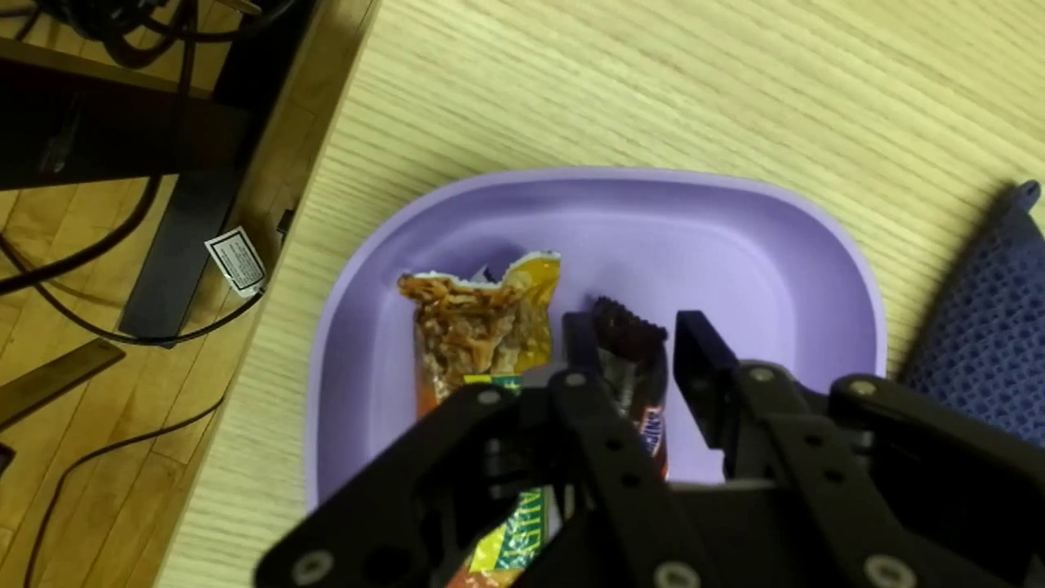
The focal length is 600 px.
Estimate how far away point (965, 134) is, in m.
0.22
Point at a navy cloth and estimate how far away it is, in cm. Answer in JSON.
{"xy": [990, 352], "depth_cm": 21.0}
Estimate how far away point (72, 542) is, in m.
0.92
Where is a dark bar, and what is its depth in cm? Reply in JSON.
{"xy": [639, 379], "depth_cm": 18.1}
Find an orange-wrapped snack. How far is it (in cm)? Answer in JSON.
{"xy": [478, 339], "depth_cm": 17.4}
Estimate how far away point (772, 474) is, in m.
0.10
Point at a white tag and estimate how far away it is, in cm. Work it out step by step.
Location: (237, 260)
Endpoints: (222, 273), (257, 252)
Apparent size = √((257 - 222)² + (273 - 252)²) = 41 px
Real size ≈ 5.3 cm
Distance from the camera = focal length × real size / apparent size = 600 × 5.3 / 41 = 77.6 cm
